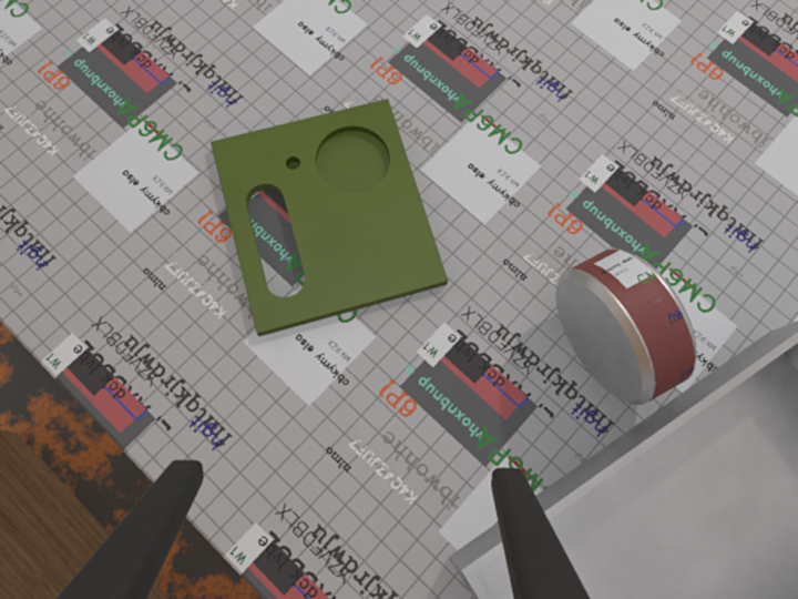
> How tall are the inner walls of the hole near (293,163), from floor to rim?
~0.8 cm
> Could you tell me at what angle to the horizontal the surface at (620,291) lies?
~21 degrees
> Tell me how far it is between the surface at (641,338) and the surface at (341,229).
~19.3 cm
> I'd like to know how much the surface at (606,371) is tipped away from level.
~90 degrees
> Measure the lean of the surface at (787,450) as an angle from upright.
~90 degrees
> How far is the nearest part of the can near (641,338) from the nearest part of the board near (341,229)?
~6.7 cm
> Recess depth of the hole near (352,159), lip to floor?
~0.7 cm
